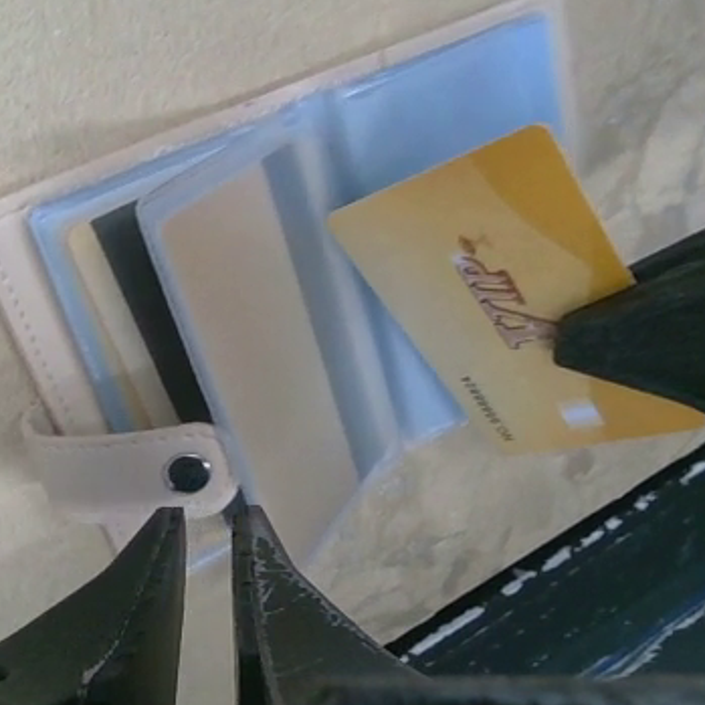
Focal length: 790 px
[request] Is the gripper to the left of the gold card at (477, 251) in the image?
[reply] yes
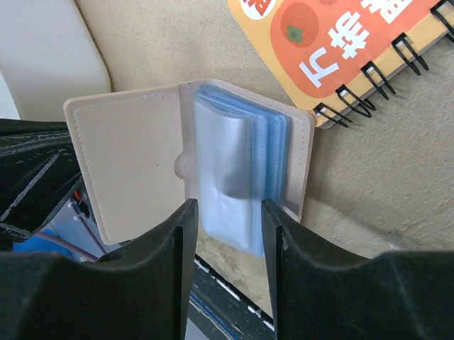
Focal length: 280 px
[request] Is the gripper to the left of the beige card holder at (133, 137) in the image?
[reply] no
